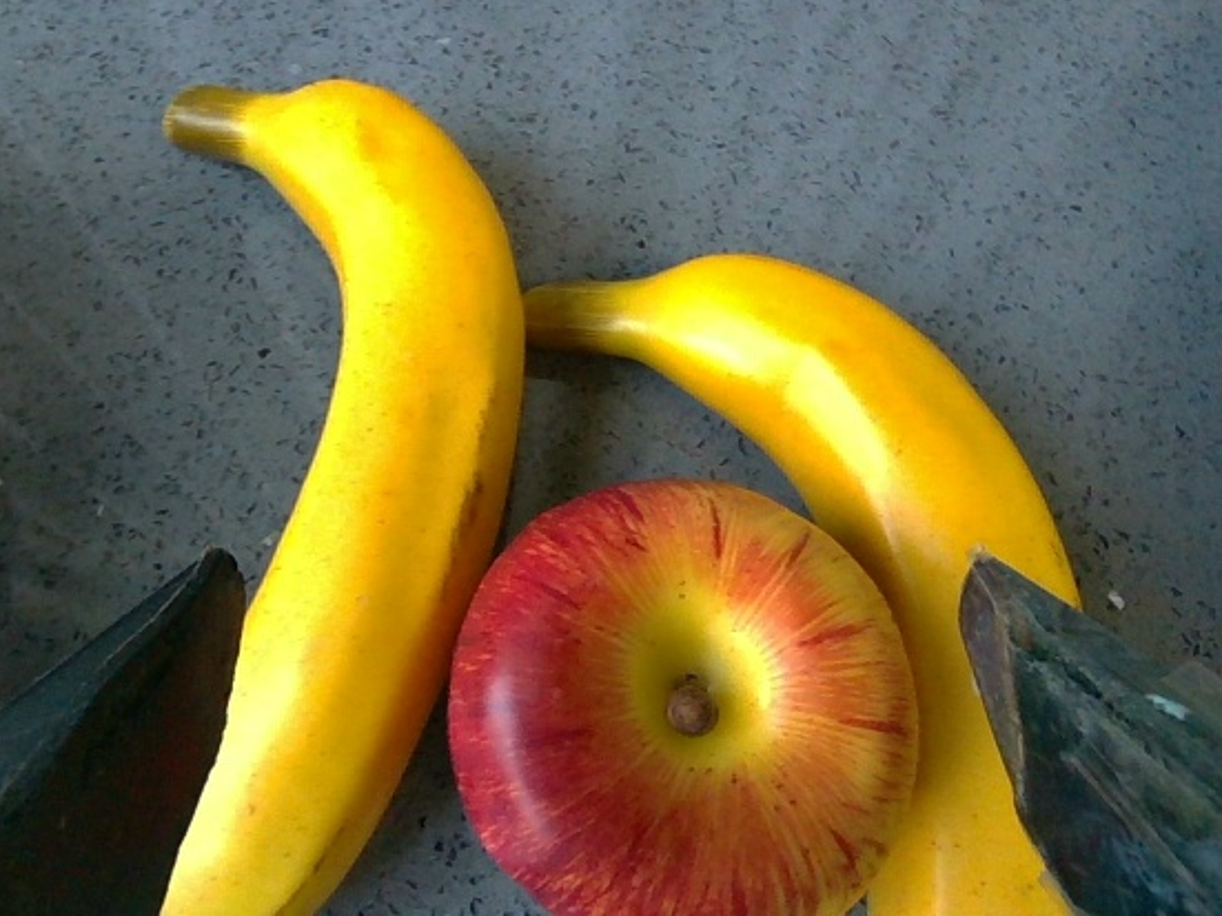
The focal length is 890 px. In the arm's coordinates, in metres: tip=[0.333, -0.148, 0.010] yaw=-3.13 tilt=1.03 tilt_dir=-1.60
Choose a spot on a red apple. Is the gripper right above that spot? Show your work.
Red apple: pixel (686, 699)
Spot straight below the gripper: (560, 640)
Gap right in the image ≈ 0.018 m
Gap up in the image ≈ -0.007 m
Image right, in the arm's axes = (cos(yaw), sin(yaw)) = (cos(-3.13), sin(-3.13)) = (-1.000, -0.012)
Image up, in the arm's axes = (-sin(yaw), cos(yaw)) = (0.012, -1.000)
Move = gap right × image right + gap up × image up = 0.018 × (-1.000, -0.012) + (-0.007) × (0.012, -1.000) = (-0.018, 0.007) m
Goal = tip + move = (0.333, -0.148) + (-0.018, 0.007) = (0.315, -0.141) m
Distance to move = √((-0.018)² + 0.007²) = 0.019 m
Lined up (within 0.02 m)? 0.019 < 0.02, so yes
